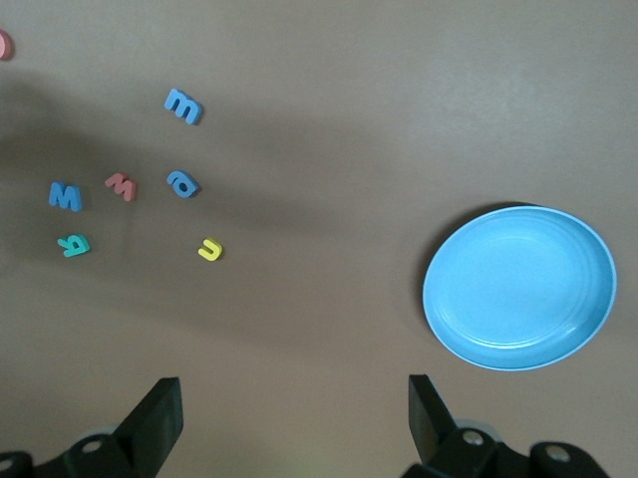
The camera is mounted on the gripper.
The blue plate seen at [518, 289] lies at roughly 17.0 in from the camera.
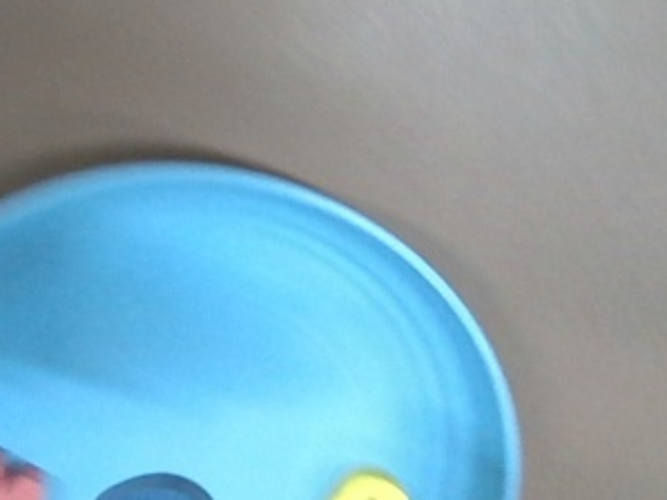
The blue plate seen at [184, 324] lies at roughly 9.9 in from the camera.
